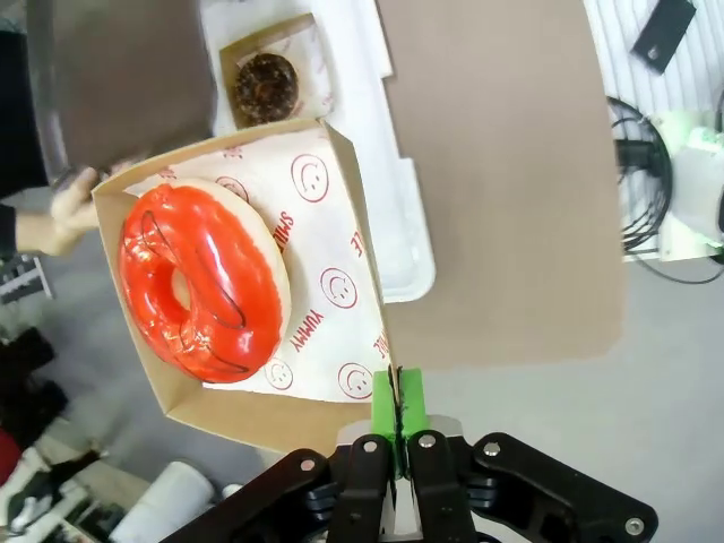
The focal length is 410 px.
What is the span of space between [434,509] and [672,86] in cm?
66.7

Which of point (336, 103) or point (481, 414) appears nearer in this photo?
point (336, 103)

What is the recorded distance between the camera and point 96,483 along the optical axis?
12.495 feet

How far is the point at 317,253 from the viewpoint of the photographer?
0.165 m

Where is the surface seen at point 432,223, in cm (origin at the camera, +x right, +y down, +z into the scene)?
(9.1, -6.9, 51.2)

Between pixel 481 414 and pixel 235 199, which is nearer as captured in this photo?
pixel 235 199

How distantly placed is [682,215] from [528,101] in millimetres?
316

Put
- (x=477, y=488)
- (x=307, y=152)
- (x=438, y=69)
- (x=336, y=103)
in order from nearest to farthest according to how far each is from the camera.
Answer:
1. (x=477, y=488)
2. (x=307, y=152)
3. (x=438, y=69)
4. (x=336, y=103)

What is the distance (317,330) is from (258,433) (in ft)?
0.212

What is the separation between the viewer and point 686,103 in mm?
436

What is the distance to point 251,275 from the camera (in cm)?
14.8

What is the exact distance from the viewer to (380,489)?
0.086 meters

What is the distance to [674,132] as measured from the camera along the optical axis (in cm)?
45.4

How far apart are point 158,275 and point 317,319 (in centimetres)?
7.4

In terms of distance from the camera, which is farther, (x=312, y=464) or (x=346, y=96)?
(x=346, y=96)

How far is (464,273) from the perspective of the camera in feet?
1.729

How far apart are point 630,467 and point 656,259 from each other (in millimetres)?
1423

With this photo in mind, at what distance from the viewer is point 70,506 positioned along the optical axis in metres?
3.286

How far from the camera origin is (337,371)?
0.187 meters

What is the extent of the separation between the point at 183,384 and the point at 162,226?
0.116 m

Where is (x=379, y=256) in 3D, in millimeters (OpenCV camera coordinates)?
(24, -28, 544)

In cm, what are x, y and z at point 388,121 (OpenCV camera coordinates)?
(3.2, -18.3, 45.7)

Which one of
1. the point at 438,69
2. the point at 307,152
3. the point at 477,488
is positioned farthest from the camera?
the point at 438,69
